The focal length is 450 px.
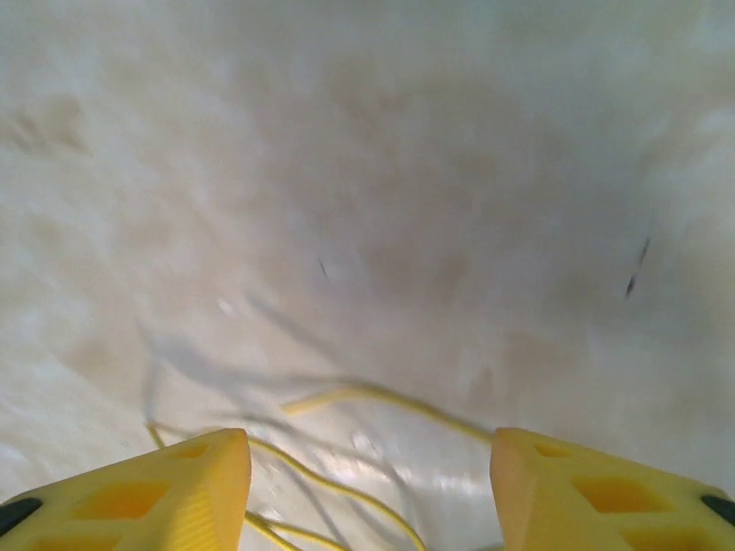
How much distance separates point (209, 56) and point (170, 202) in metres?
0.067

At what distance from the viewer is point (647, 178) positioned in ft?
0.536

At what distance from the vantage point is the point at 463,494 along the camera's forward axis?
7.06 inches

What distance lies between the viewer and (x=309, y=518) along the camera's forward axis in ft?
0.634

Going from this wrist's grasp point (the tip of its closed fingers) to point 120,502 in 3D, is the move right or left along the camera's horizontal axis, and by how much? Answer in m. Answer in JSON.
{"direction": "left", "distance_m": 0.040}

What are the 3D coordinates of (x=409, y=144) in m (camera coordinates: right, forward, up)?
(0.017, 0.182, 0.055)

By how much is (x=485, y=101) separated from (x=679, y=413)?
137 millimetres

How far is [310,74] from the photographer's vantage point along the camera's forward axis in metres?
0.190

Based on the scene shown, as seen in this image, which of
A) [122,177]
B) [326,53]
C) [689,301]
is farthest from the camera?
[122,177]

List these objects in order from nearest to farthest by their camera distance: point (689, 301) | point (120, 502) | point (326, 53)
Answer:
point (120, 502)
point (689, 301)
point (326, 53)

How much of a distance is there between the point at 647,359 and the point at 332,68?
0.168 meters

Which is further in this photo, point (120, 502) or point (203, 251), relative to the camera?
point (203, 251)

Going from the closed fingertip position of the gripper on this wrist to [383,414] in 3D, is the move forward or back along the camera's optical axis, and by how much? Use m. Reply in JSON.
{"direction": "forward", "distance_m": 0.092}

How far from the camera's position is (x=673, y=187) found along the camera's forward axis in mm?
162

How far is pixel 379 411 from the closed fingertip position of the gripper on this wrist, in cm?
9.5

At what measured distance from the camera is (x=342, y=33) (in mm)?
187

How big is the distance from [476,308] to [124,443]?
175 mm

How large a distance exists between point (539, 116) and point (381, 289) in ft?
0.296

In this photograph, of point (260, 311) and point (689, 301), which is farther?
point (260, 311)

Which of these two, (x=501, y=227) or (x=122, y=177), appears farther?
(x=122, y=177)

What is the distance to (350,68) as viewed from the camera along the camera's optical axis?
186mm

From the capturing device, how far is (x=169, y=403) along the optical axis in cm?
20.7

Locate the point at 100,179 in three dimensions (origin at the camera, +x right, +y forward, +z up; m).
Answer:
(-0.128, 0.214, 0.048)

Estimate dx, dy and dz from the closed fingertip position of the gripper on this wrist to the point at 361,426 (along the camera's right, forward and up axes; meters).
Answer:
(-0.003, 0.095, -0.025)

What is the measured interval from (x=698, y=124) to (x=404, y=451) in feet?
0.539

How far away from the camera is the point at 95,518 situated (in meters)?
0.064

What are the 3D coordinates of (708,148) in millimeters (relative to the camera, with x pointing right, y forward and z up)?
(121, 159, 47)
